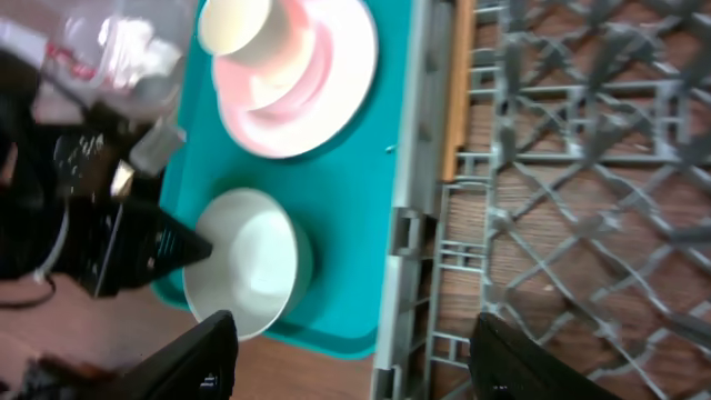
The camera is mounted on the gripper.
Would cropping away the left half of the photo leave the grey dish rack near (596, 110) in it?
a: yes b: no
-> a
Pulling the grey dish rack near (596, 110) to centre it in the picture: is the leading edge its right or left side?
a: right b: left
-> b
